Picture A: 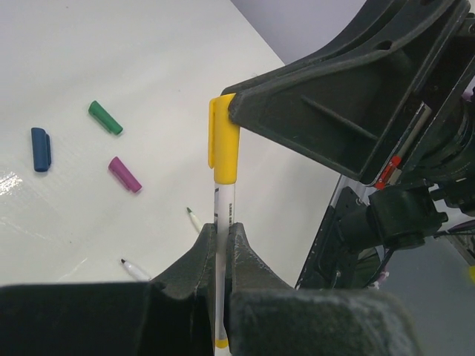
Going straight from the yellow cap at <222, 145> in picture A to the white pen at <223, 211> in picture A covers 31 millimetres.
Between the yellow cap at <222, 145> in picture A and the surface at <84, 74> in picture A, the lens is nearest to the yellow cap at <222, 145> in picture A.
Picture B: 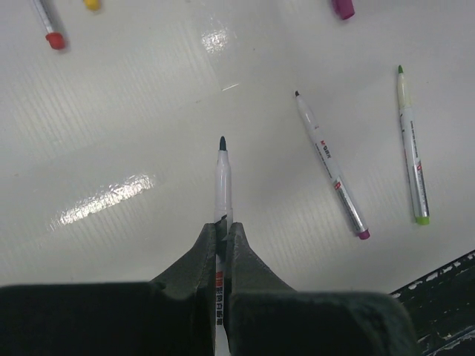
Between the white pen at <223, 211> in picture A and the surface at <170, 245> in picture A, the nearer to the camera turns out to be the white pen at <223, 211> in picture A.
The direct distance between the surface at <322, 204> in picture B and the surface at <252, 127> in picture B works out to 84 millimetres.
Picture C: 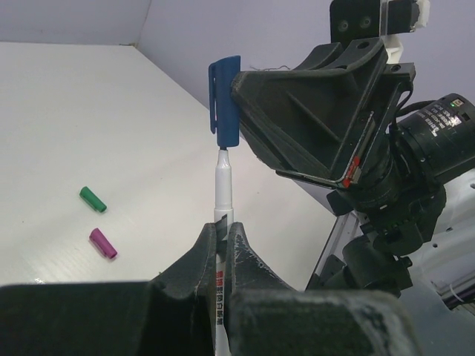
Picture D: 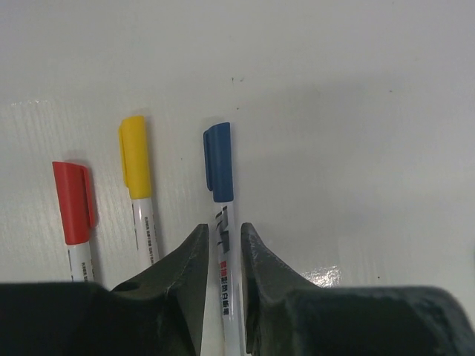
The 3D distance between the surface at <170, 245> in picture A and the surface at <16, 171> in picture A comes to 155 millimetres.
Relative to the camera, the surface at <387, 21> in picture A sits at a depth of 154 millimetres.
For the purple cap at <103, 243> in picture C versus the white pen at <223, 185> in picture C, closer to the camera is the white pen.
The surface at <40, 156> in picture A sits 259 millimetres from the camera.
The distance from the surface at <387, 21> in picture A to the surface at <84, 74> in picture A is 315 millimetres.
